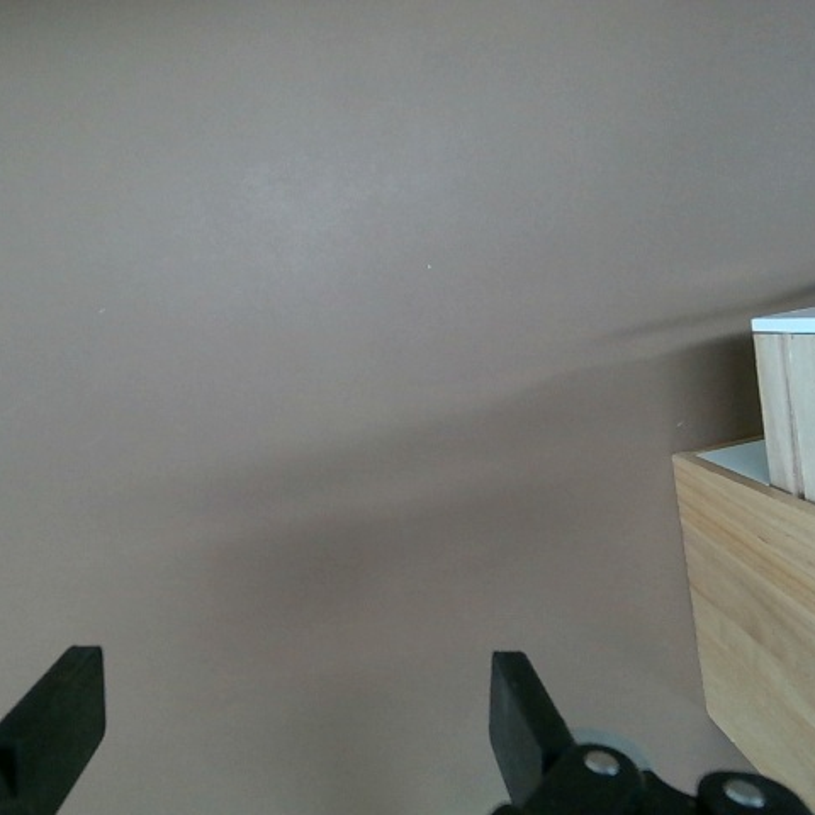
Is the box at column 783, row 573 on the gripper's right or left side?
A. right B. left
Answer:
A. right
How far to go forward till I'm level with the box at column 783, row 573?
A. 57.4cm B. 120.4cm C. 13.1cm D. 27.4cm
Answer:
D. 27.4cm
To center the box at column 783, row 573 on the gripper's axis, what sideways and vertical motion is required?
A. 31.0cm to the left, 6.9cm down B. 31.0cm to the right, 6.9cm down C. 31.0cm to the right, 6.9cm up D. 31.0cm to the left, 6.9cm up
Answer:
B. 31.0cm to the right, 6.9cm down
